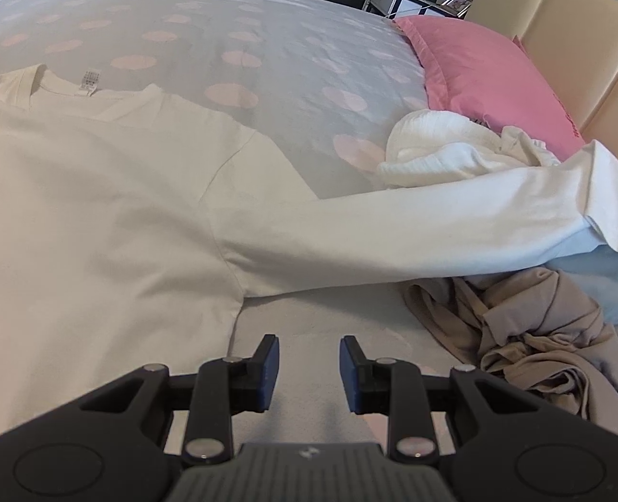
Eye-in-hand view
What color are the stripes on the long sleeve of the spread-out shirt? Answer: The sleeve has no stripes; it is plain off-white.
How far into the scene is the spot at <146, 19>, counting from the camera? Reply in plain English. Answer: It's 23.4 inches away.
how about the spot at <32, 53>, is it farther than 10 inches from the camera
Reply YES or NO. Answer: YES
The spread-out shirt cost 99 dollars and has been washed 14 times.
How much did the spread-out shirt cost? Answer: The spread-out shirt cost 99 dollars.
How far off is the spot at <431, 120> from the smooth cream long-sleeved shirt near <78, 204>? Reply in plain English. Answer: Around 17.0 inches.
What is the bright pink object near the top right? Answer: It is a pillow.
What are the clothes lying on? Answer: A bed with a polka-dot cover
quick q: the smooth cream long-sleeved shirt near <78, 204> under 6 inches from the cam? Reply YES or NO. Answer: NO
